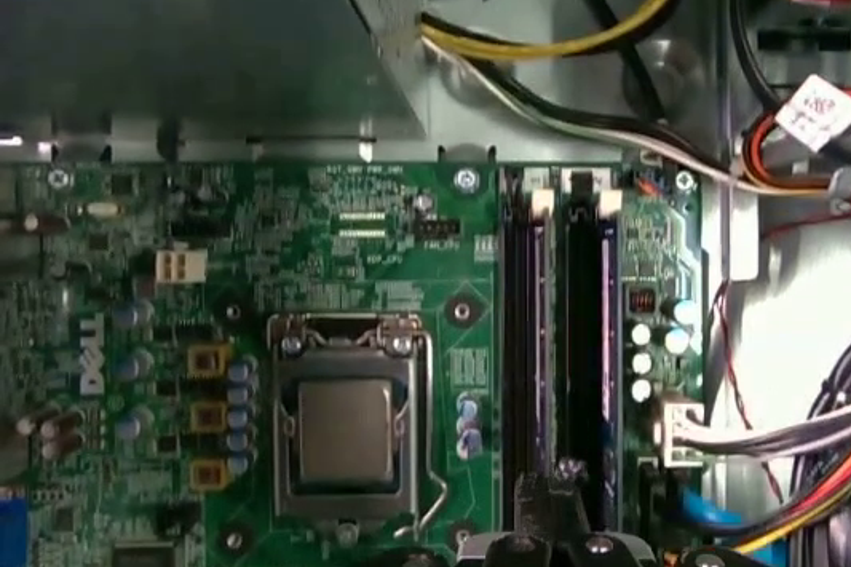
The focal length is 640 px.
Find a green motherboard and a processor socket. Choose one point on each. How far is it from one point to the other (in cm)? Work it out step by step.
Green motherboard: at (401, 294), depth ≈ 21.0 cm
Processor socket: at (344, 428), depth ≈ 20.3 cm
Offset in the image plane ≈ 4.6 cm
Depth offset = 21.0 − 20.3 = 0.7 cm
Distance = √(offset in the image plane² + depth offset²) = √(4.6² + 0.7²) = 4.7 cm
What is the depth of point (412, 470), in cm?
20.5
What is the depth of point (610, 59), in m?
0.223
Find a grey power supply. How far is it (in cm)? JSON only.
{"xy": [176, 3], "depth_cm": 9.9}
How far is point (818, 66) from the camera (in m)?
0.220
